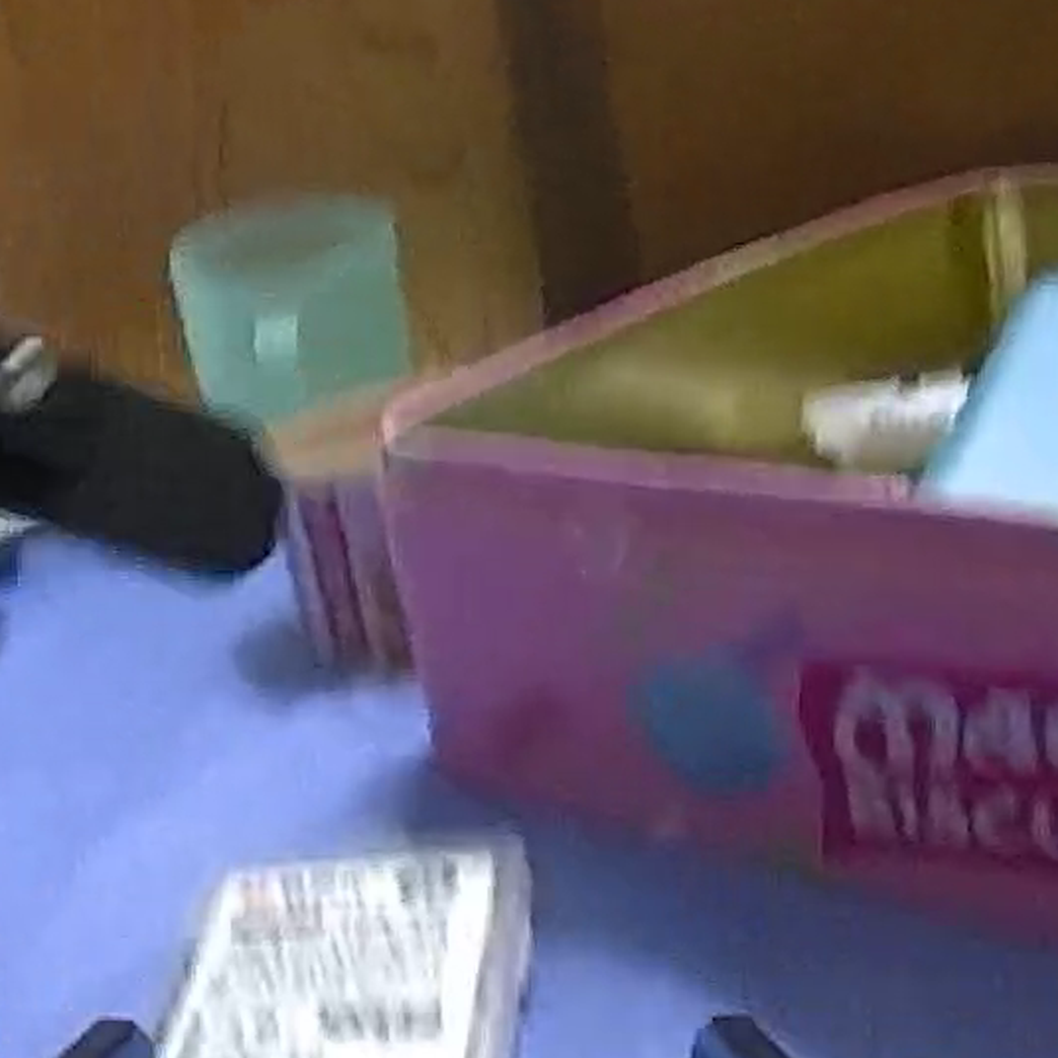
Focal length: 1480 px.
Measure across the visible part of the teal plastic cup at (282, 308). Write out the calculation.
Actual size ≈ 7.6 cm
Edges: (184, 331), (401, 282)
Size in the image = √((401 − 184)² + (331 − 282)²) = 222 px
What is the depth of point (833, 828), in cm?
23.0
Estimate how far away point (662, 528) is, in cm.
22.9
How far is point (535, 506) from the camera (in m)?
0.248
